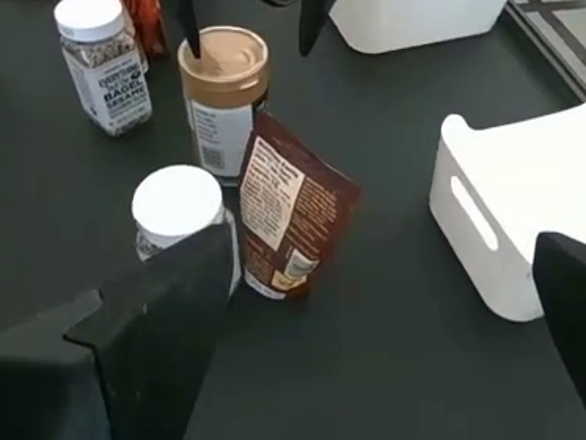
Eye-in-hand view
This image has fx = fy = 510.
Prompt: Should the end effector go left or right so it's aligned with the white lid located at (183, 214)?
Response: left

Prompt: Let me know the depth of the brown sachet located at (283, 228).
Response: about 0.306 m

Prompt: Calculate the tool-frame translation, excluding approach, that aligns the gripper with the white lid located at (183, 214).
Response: 0.090 m left, 0.061 m down

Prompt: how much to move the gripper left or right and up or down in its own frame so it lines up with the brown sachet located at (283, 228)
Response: 0.045 m left, 0.090 m down

